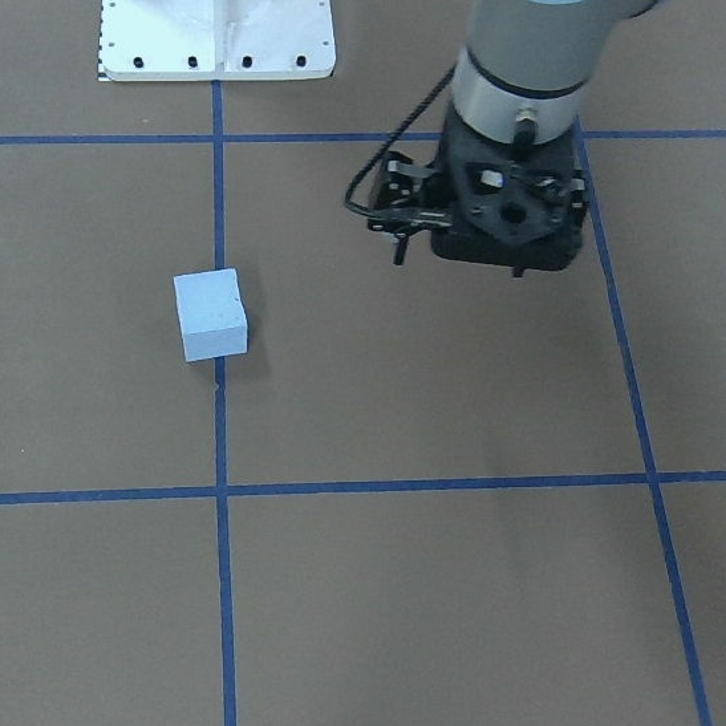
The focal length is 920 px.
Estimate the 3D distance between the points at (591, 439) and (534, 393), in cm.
6.8
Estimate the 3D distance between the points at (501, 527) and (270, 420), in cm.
23.3
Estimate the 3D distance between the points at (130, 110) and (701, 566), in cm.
73.5
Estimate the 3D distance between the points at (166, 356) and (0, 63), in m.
0.409
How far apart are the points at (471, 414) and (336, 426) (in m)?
0.132
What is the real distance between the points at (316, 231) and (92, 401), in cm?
29.2
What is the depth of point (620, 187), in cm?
100.0
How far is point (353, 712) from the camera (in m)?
0.758
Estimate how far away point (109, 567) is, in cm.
80.4
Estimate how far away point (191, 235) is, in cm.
94.4
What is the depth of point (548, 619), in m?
0.802
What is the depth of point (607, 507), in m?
0.845
